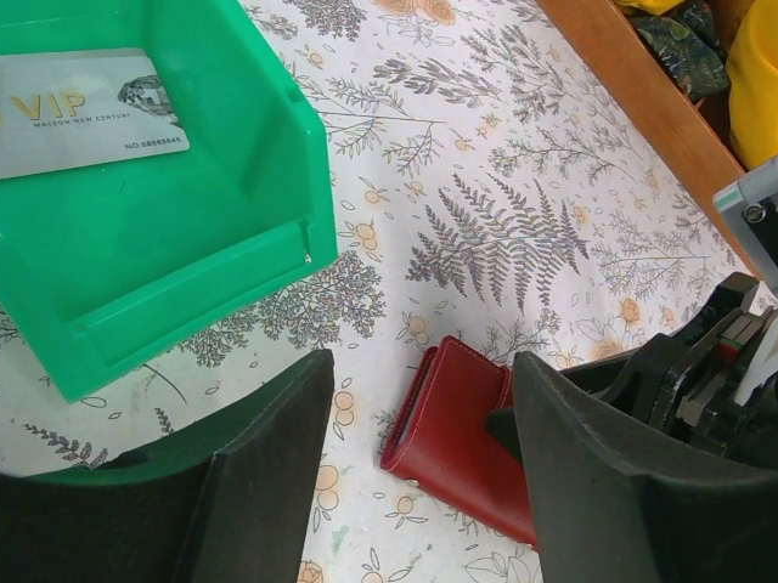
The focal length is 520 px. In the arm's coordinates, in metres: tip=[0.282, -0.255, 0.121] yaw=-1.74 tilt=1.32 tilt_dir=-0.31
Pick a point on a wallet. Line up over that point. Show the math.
Wallet: at (441, 452)
Where the gripper would land: (303, 424)
Error right in the image ≈ 0.063 m
Error up in the image ≈ -0.011 m
Image right, in the arm's axes = (cos(yaw), sin(yaw)) = (cos(-1.74), sin(-1.74)) = (-0.168, -0.986)
Image up, in the arm's axes = (-sin(yaw), cos(yaw)) = (0.986, -0.168)
Move = error right × image right + error up × image up = 0.063 × (-0.168, -0.986) + (-0.011) × (0.986, -0.168) = (-0.021, -0.060) m
Goal = tip + move = (0.282, -0.255) + (-0.021, -0.060) = (0.261, -0.315) m
Distance to move = √((-0.021)² + (-0.060)²) = 0.064 m
Lined up to begin with (within 0.02 m)? 0.064 ≥ 0.02, so no
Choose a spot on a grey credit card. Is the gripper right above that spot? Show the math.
Grey credit card: at (48, 112)
Where the gripper would land: (303, 424)
Error right in the image ≈ -0.131 m
Error up in the image ≈ 0.123 m
Image right, in the arm's axes = (cos(yaw), sin(yaw)) = (cos(-1.74), sin(-1.74)) = (-0.168, -0.986)
Image up, in the arm's axes = (-sin(yaw), cos(yaw)) = (0.986, -0.168)
Move = error right × image right + error up × image up = -0.131 × (-0.168, -0.986) + 0.123 × (0.986, -0.168) = (0.143, 0.109) m
Goal = tip + move = (0.282, -0.255) + (0.143, 0.109) = (0.425, -0.146) m
Distance to move = √(0.143² + 0.109²) = 0.180 m
Lined up (within 0.02 m)? 0.180 ≥ 0.02, so no
